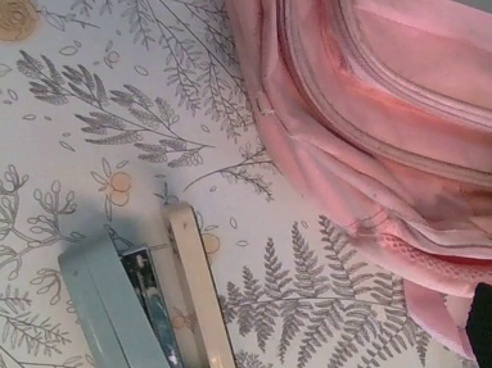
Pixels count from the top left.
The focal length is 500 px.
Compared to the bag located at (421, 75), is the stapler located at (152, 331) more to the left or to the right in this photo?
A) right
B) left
B)
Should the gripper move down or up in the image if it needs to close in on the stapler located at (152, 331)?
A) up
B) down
B)
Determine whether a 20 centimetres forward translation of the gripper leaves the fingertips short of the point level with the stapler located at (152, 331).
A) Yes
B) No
B)
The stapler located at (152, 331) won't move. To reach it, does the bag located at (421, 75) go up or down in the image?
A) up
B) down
B)
